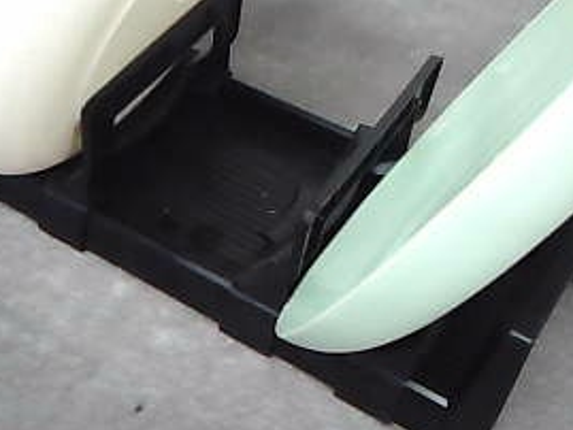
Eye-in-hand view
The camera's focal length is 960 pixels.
Length of the straight line joining the surface at [186, 407] and the surface at [82, 188] in mm?
96 mm
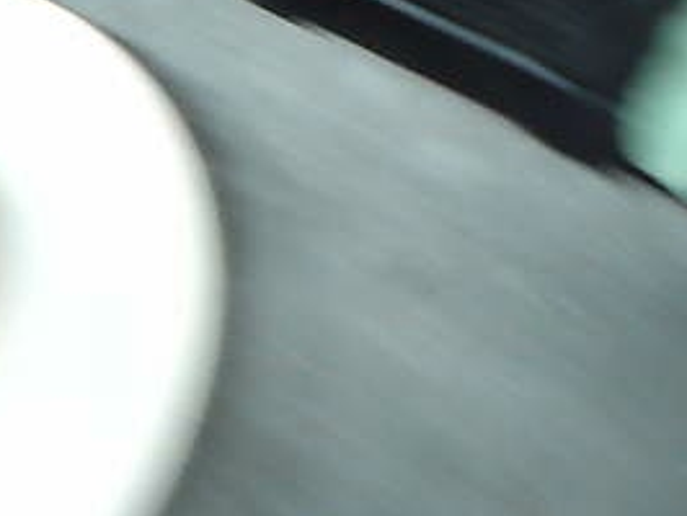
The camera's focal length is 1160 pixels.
Length of the straight line joining the surface at [99, 290] and the plate at [78, 251] in mm?
15 mm
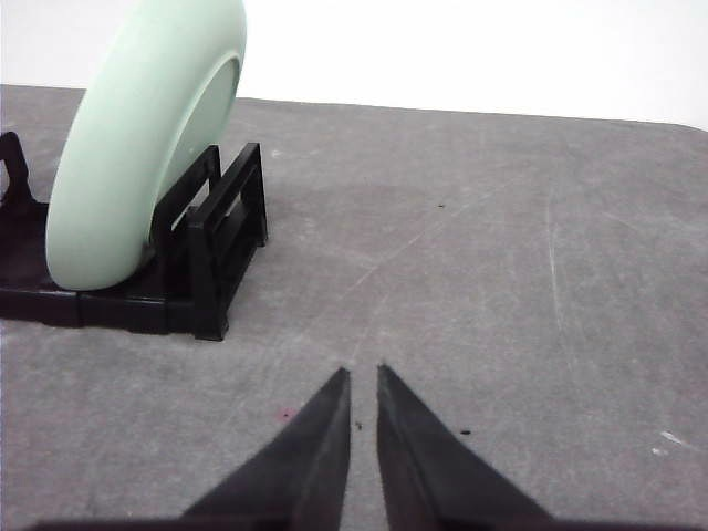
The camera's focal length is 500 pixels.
Length of the straight line joining the surface at [551, 447] and the surface at [240, 38] in mm?
267 mm
